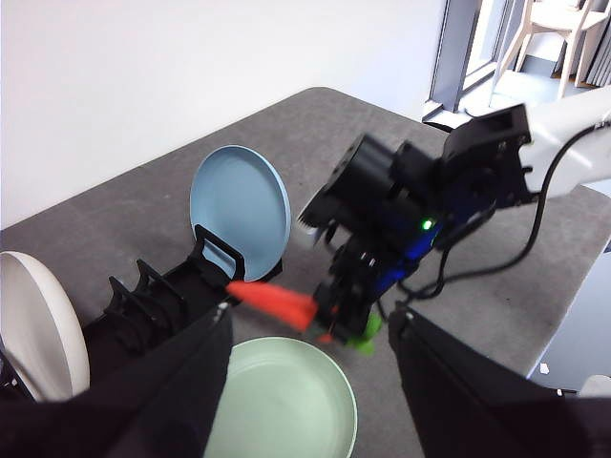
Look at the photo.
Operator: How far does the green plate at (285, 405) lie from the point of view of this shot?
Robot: 52.0 cm.
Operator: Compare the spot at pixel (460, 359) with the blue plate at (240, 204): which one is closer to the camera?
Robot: The spot at pixel (460, 359).
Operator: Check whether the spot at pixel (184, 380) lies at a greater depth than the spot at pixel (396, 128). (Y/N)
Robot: N.
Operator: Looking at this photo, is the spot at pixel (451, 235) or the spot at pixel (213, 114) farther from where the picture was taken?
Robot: The spot at pixel (213, 114).
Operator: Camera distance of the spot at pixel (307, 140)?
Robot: 99.5 cm.
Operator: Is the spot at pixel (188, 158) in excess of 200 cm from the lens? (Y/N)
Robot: N.
